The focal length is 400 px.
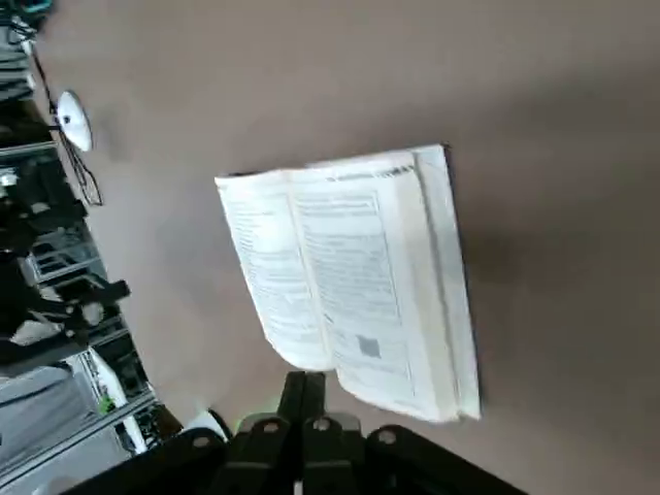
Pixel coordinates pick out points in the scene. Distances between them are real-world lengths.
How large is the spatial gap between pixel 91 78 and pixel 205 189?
43.4cm

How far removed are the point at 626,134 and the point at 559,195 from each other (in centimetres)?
4.7

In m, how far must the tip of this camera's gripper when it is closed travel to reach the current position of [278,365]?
0.49

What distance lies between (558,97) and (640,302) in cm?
12.9

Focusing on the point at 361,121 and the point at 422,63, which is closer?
the point at 422,63

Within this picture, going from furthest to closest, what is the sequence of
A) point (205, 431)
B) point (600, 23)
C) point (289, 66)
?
point (289, 66)
point (600, 23)
point (205, 431)

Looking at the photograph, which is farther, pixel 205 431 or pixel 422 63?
pixel 422 63

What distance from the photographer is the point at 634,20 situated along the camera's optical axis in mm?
192

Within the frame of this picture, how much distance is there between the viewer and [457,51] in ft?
0.84

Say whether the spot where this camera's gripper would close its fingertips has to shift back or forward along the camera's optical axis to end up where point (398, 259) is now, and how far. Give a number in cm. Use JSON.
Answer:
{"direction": "forward", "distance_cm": 15.9}

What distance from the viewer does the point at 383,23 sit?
0.29m

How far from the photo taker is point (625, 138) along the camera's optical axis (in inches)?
8.26

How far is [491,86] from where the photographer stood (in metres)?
0.25

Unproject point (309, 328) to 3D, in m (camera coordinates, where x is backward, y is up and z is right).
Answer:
(-0.455, -0.090, -0.024)

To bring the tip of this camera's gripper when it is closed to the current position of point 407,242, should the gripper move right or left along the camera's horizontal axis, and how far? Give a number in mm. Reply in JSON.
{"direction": "right", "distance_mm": 67}

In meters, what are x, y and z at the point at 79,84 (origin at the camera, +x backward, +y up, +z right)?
(-0.846, 0.353, -0.537)

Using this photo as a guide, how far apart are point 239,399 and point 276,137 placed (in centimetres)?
59.4

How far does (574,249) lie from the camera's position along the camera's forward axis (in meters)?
0.25

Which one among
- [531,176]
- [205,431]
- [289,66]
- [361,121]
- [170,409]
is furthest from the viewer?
[170,409]

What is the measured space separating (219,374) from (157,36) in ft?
2.10

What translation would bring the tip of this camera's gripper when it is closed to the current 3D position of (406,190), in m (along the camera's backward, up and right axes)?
(-0.140, 0.098, 0.064)

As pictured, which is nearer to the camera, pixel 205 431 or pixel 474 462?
pixel 205 431

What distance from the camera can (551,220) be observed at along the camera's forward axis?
0.827 ft

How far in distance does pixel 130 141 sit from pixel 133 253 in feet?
1.18

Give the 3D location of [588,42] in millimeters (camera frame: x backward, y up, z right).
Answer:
(-207, 108, 134)

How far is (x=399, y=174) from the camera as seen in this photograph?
0.29 metres

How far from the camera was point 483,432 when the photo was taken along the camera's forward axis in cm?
35.8
